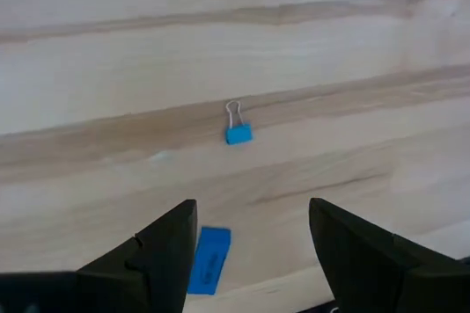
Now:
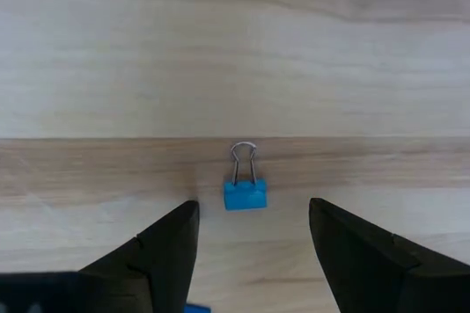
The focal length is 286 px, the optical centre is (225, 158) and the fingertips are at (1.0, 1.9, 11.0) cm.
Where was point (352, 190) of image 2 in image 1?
[302, 121]
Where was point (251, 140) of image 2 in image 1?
[237, 99]
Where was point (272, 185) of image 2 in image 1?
[254, 126]
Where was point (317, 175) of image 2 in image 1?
[280, 115]
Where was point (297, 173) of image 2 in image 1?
[268, 116]
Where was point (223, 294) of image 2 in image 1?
[235, 215]
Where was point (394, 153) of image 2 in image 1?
[319, 96]
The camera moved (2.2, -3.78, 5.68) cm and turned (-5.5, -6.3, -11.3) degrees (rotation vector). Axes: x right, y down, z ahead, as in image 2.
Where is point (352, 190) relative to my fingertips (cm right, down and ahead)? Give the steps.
Same point in image 1: (302, 121)
Lens distortion: small
Corrected for the turn = (302, 121) rotated by (5.5, 6.3, 11.3) degrees = (347, 111)
Shift in y = 111 - 190 = -79 px
Pixels from centre = 111 - 158 = -47 px
Depth = (focal length · move down - pixels from centre · move ahead) / shift = (286 · (-3.78) - (-47) · 5.68) / (-79) = (-1081.08 - (-266.96)) / (-79) = -814.12 / (-79) = 10.3 cm
Right of the camera = (x - centre x) · depth / focal length = (352 - 225) · 10.3 / 286 = 4.6 cm
Down from the camera = (y - centre y) · depth / focal length = (190 - 158) · 10.3 / 286 = 1.2 cm
From the fingertips = (right, down, depth) - fingertips = (4.6, 1.2, 10.3) - (1.0, 1.9, 11.0) = (3.6, -0.7, -0.7) cm
Would the fingertips close on that exact spot? maybe
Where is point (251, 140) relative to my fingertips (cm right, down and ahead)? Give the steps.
Same point in image 1: (237, 99)
Lens distortion: small
Corrected for the turn = (237, 99) rotated by (5.5, 6.3, 11.3) degrees = (284, 76)
Shift in y = 76 - 140 = -64 px
Pixels from centre = 76 - 158 = -82 px
Depth = (focal length · move down - pixels from centre · move ahead) / shift = (286 · (-3.78) - (-82) · 5.68) / (-64) = (-1081.08 - (-465.76)) / (-64) = -615.32 / (-64) = 9.6 cm
Right of the camera = (x - centre x) · depth / focal length = (251 - 225) · 9.6 / 286 = 0.9 cm
Down from the camera = (y - centre y) · depth / focal length = (140 - 158) · 9.6 / 286 = -0.6 cm
From the fingertips = (right, down, depth) - fingertips = (0.9, -0.6, 9.6) - (1.0, 1.9, 11.0) = (-0.1, -2.5, -1.4) cm
Would the fingertips close on that exact spot? no
